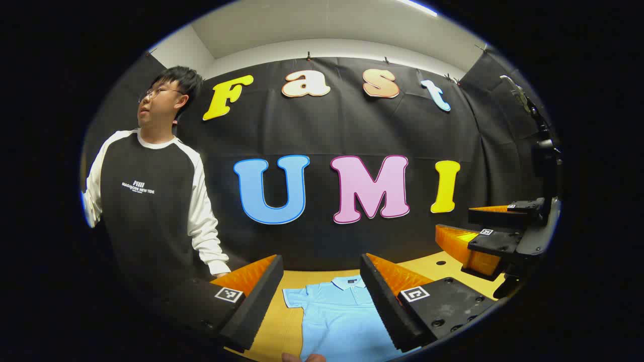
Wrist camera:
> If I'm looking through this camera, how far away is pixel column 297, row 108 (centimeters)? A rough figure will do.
68
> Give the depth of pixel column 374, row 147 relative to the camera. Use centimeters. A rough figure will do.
67
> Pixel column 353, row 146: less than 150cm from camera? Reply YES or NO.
YES
